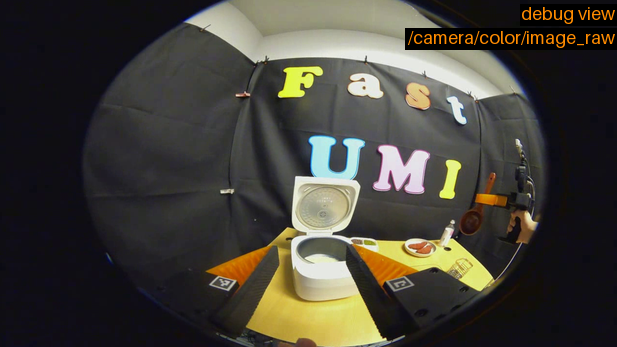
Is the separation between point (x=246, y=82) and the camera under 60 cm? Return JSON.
{"answer": false}
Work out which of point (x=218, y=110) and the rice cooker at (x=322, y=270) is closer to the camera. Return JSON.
{"answer": "rice cooker at (x=322, y=270)"}
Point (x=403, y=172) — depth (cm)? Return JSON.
{"answer_cm": 80.5}
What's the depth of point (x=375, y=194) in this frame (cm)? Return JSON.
{"answer_cm": 85.6}
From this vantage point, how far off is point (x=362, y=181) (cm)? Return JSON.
{"answer_cm": 87.8}
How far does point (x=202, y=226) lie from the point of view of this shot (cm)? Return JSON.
{"answer_cm": 70.7}
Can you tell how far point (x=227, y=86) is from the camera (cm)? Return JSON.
{"answer_cm": 78.0}
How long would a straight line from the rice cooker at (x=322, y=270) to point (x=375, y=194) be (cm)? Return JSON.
{"answer_cm": 66.0}
